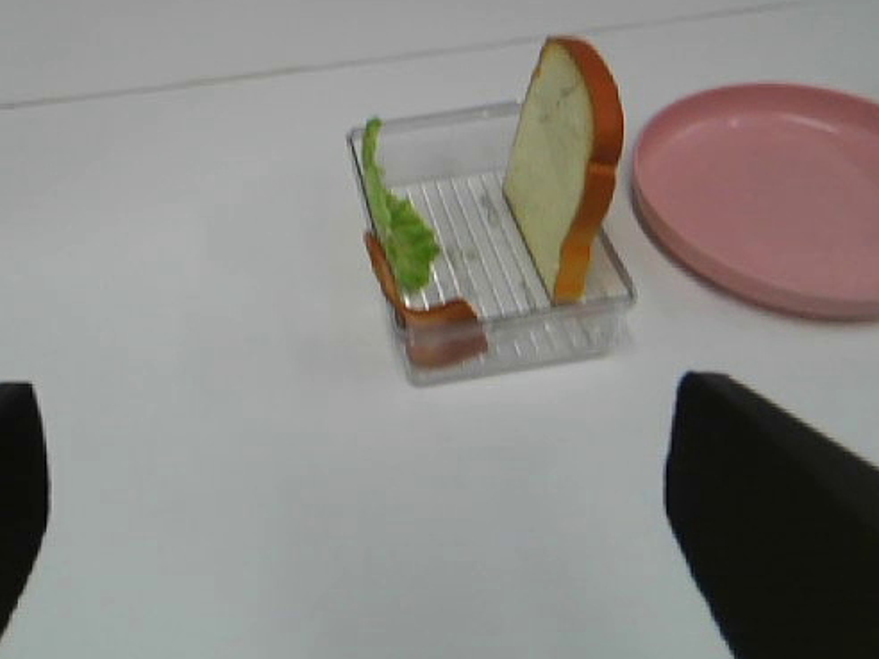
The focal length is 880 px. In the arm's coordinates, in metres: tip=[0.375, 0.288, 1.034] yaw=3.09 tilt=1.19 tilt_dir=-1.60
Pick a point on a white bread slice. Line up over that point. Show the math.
White bread slice: at (569, 131)
Where the gripper would land: below the image
Offset right in the image ~ 0.118 m
Offset up in the image ~ 0.331 m
Image right, in the arm's axes = (cos(yaw), sin(yaw)) = (cos(3.09), sin(3.09)) = (-0.999, 0.052)
Image up, in the arm's axes = (-sin(yaw), cos(yaw)) = (-0.052, -0.999)
Move = offset right * image right + offset up * image up = 0.118 * (-0.999, 0.052) + 0.331 * (-0.052, -0.999) = (-0.135, -0.325) m
Target = tip + move = (0.375, 0.288) + (-0.135, -0.325) = (0.240, -0.037) m
Length of the move = sqrt((-0.135)**2 + (-0.325)**2) = 0.352 m
Already lined up (within 0.02 m)? 0.352 >= 0.02, so no
